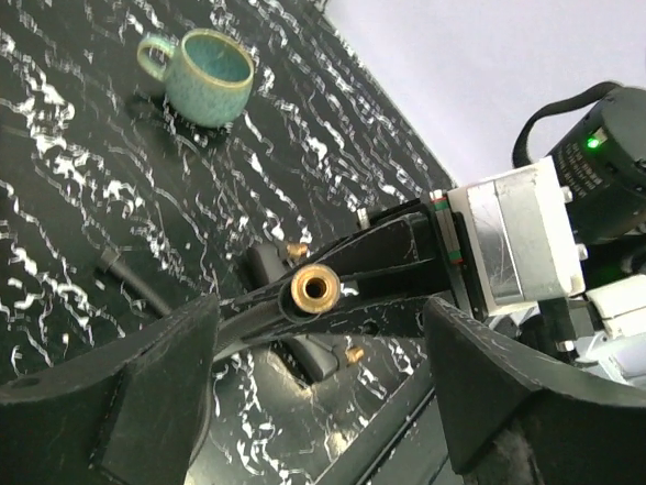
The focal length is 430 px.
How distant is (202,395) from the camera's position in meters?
0.132

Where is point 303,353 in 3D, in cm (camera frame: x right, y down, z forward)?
(-2.1, 12.4, 47.7)

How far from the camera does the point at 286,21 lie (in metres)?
0.799

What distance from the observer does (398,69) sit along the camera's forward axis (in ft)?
2.945

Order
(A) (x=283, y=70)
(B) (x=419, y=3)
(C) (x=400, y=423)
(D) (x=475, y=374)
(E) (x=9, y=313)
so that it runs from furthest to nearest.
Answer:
1. (B) (x=419, y=3)
2. (A) (x=283, y=70)
3. (C) (x=400, y=423)
4. (E) (x=9, y=313)
5. (D) (x=475, y=374)

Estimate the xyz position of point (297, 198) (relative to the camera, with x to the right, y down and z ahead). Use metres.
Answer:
(-0.036, -0.062, 0.609)

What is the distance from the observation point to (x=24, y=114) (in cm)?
46.4

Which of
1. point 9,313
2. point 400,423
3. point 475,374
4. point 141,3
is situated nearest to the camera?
point 475,374

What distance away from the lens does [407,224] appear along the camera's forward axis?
0.187 m

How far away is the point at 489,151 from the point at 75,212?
72.3 centimetres

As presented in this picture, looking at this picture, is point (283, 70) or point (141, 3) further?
point (283, 70)

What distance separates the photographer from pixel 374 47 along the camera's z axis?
3.001 feet

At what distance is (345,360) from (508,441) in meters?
0.434

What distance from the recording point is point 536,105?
0.756 m

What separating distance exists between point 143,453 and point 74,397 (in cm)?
3.3

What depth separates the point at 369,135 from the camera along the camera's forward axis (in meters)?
0.767

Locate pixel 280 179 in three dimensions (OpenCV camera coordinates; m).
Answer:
(-0.060, -0.088, 0.610)

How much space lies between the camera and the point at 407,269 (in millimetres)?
205

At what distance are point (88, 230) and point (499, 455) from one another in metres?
0.456

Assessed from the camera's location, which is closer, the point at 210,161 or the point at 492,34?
the point at 210,161

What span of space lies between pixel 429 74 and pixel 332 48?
200 millimetres

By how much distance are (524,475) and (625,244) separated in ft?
0.724

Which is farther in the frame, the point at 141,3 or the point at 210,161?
the point at 141,3
